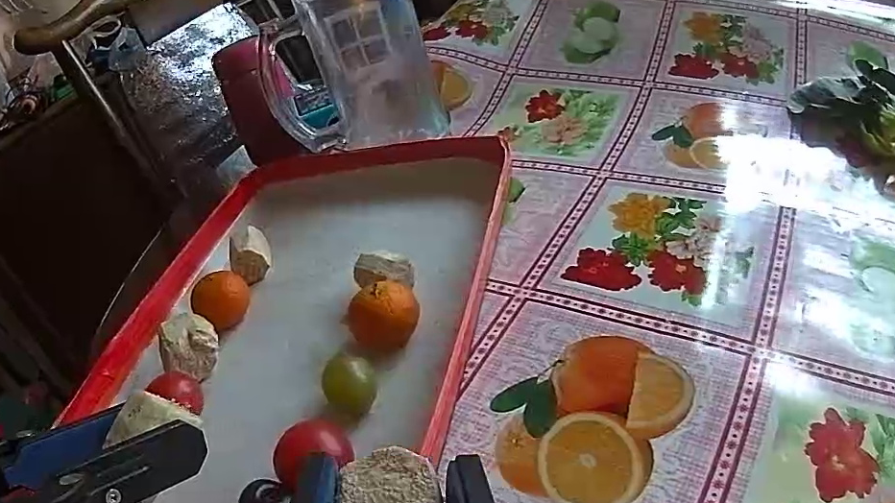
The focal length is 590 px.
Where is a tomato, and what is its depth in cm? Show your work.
Location: (310, 435)
Opposite edges: (273, 465), (345, 433)
Size in the image = √((345 − 273)² + (465 − 433)²) = 79 px
True size ≈ 3.2 cm
Depth = focal length × true size / size in the image = 590 × 3.2 / 79 = 23.9 cm
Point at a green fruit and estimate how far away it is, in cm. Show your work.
Location: (348, 378)
Opposite edges: (321, 375), (376, 393)
Size in the image = √((376 − 321)² + (393 − 375)²) = 58 px
True size ≈ 2.7 cm
Depth = focal length × true size / size in the image = 590 × 2.7 / 58 = 27.5 cm
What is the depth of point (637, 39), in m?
0.44
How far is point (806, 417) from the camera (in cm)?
19.5
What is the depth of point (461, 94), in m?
0.48
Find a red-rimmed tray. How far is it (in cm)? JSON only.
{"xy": [422, 201], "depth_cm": 39.1}
